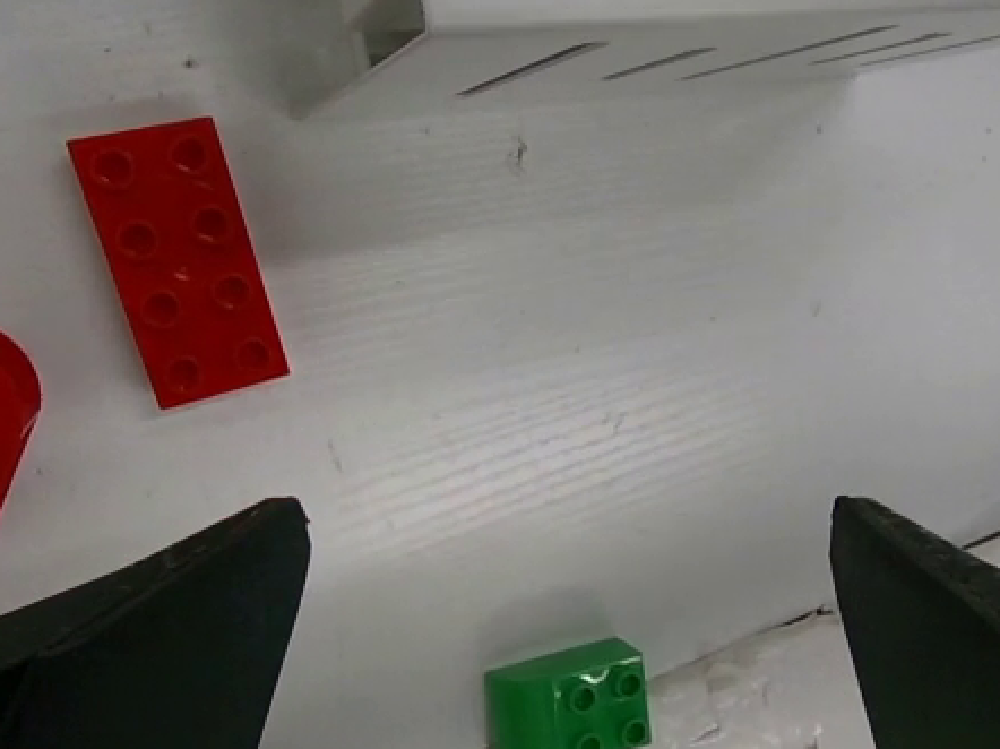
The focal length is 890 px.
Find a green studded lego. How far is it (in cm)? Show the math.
Location: (569, 711)
Edge pixels: (492, 730), (644, 689)
Size in the image = √((644 − 492)² + (730 − 689)²) = 157 px
Physical size ≈ 5.1 cm
Depth = focal length × physical size ÷ size in the image = 890 × 5.1 ÷ 157 = 28.9 cm
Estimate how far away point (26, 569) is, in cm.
22.2
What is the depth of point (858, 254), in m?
0.317
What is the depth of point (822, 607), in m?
0.341
